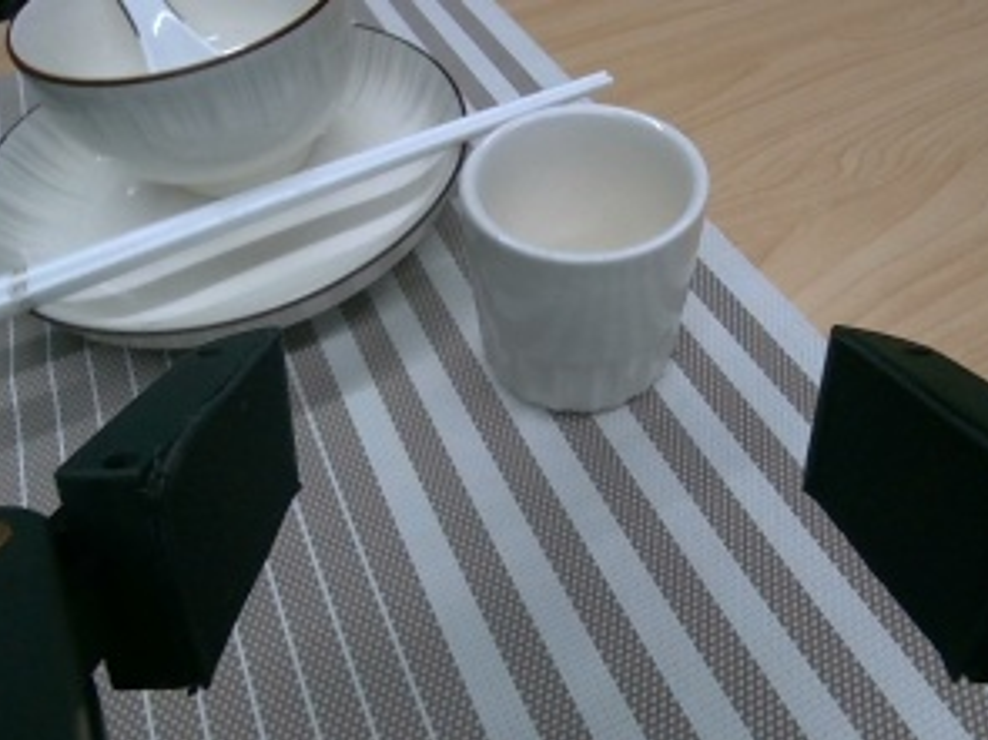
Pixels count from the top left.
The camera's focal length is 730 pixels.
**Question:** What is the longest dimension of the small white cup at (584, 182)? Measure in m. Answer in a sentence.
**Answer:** Measured end to end, the small white cup at (584, 182) is approximately 0.088 m.

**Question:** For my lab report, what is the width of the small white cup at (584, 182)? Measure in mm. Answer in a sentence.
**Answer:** The small white cup at (584, 182) is approximately 58 mm in width.

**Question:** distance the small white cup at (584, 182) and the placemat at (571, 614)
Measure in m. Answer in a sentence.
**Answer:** A straight line from the small white cup at (584, 182) to the placemat at (571, 614) would be 0.127 m long.

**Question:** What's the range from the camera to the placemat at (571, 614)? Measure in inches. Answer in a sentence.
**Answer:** The camera is separated from the placemat at (571, 614) by 7.6 in.

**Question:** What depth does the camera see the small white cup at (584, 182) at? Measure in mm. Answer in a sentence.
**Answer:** From where the picture was taken, the small white cup at (584, 182) is about 222 mm away.

